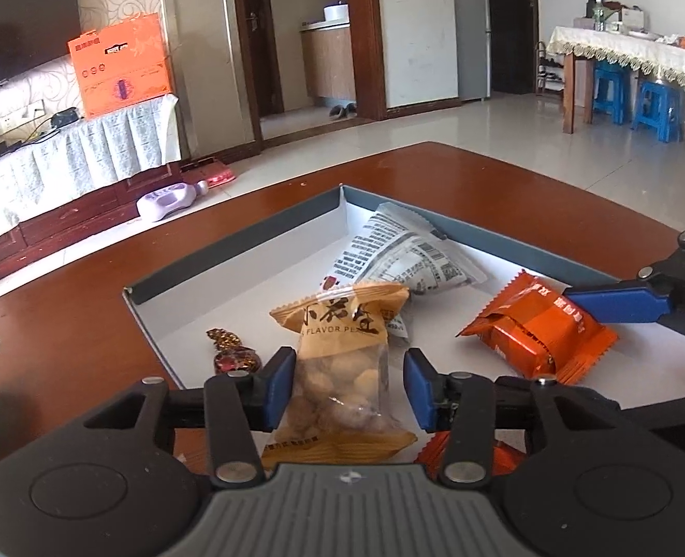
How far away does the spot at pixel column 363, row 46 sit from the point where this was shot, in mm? The camera is 2373 millimetres from the spot at pixel column 363, row 46.
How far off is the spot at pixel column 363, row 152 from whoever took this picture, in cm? Its depth is about 200 centimetres.
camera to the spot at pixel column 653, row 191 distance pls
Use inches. Its depth is about 55 inches.
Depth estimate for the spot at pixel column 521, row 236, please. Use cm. Depth: 27 centimetres.
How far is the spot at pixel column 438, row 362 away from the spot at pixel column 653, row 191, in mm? Around 1978 millimetres, point to point.
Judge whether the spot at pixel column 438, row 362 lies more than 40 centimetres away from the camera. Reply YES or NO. NO
